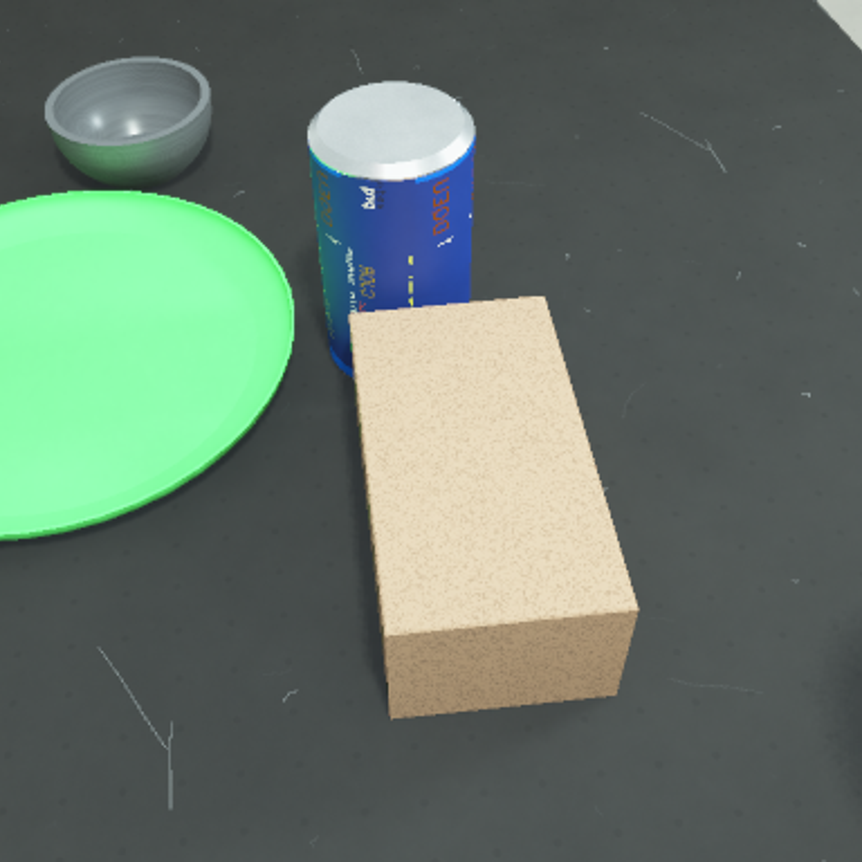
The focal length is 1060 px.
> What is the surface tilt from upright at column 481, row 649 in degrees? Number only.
0
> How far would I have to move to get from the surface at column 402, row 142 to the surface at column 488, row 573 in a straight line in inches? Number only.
7
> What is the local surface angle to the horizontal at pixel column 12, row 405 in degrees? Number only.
0
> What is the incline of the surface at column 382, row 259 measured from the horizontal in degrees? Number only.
90
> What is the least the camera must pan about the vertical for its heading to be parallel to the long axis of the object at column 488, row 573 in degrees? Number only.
7
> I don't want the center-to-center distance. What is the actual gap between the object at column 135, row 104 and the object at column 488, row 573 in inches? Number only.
8
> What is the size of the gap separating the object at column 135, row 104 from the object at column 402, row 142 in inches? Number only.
5
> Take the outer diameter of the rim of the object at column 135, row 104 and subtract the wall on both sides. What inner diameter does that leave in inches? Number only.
3
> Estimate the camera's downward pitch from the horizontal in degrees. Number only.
48
